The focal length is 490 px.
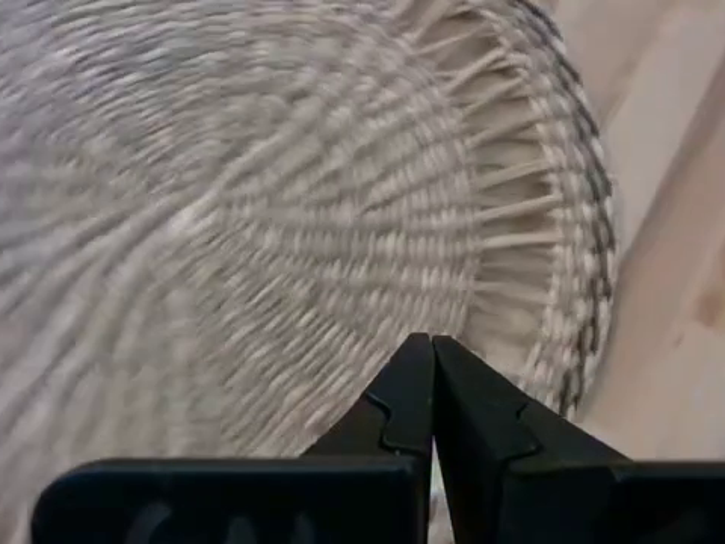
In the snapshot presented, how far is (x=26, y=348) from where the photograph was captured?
0.192 m

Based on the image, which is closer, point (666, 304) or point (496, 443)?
point (496, 443)

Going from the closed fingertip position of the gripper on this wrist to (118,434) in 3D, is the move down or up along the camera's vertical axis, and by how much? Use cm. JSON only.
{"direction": "down", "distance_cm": 4.2}

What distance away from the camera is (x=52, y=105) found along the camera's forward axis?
8.01 inches

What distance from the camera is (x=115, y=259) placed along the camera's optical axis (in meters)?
0.199

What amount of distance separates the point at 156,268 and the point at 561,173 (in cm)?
18.2

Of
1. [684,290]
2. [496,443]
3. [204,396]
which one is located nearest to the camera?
[496,443]

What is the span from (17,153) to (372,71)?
148mm

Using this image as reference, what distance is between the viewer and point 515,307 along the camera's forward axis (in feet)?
0.699

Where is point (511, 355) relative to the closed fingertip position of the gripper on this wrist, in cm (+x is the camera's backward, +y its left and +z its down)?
(-10.1, -4.8, 1.7)

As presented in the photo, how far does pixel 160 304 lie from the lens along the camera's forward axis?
7.84 inches

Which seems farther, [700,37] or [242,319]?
[700,37]

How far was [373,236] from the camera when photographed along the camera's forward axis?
0.211 metres

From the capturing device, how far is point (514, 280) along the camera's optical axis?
214 mm

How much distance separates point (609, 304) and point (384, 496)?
0.221m

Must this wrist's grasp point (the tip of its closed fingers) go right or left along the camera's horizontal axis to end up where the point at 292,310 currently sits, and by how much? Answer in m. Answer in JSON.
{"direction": "left", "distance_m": 0.046}

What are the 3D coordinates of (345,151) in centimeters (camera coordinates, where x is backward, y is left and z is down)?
(-21.4, 0.7, -5.2)

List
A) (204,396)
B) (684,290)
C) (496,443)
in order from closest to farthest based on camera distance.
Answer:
(496,443) < (204,396) < (684,290)

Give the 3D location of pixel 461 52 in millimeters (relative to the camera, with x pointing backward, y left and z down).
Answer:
(-225, -46, -102)

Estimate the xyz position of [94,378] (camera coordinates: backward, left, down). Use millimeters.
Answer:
(-193, 103, 41)

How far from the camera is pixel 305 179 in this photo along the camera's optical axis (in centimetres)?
21.1

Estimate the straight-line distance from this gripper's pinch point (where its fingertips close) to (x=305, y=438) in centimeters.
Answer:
10.8

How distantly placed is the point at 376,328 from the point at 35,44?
0.180 metres

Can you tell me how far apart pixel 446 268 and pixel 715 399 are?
151mm

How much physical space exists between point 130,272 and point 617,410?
0.724ft

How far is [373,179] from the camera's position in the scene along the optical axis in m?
0.213

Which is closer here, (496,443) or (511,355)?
(496,443)
